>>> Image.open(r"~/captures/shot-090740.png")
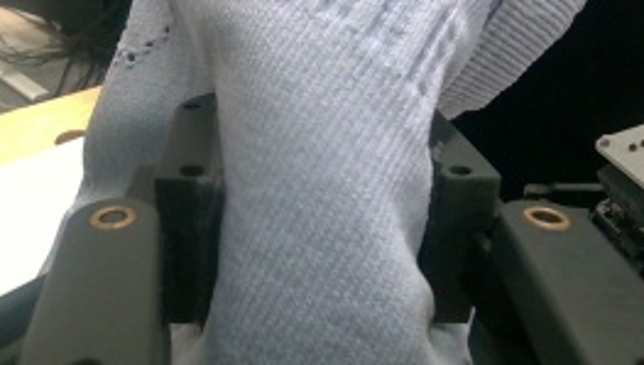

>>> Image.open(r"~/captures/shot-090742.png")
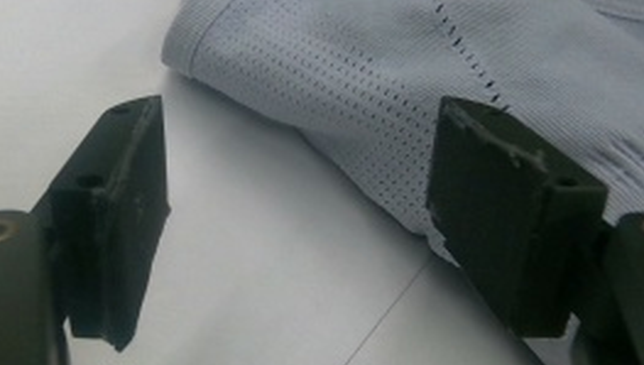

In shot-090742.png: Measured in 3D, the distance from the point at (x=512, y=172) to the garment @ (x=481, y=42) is 11.2 centimetres.
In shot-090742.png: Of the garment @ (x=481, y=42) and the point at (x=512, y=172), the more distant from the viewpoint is the garment @ (x=481, y=42).
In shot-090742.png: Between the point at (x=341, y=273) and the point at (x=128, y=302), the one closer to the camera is the point at (x=128, y=302).
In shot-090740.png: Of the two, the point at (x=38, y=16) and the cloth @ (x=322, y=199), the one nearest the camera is the cloth @ (x=322, y=199).
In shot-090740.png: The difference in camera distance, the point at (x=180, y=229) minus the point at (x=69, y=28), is -178.4 centimetres.
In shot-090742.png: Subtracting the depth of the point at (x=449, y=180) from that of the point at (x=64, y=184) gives -3.4 centimetres.
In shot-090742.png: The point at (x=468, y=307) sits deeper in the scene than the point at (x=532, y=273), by 11.2 centimetres.
